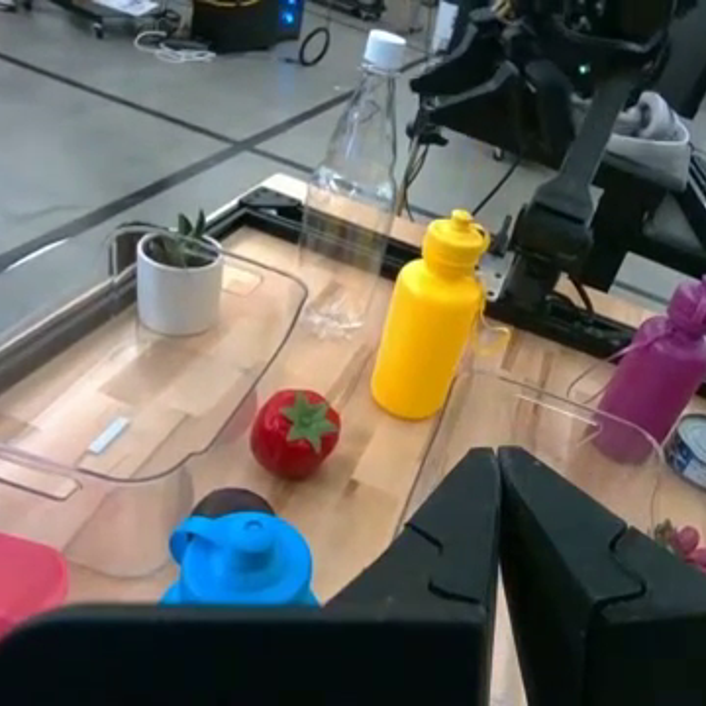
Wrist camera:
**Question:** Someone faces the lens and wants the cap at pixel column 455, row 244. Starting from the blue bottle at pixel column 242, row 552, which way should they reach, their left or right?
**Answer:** left

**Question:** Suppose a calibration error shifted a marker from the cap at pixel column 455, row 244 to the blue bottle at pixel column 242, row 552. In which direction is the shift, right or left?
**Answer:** left

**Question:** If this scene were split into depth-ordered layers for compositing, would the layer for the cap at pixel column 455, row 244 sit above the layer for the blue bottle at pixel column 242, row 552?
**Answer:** no

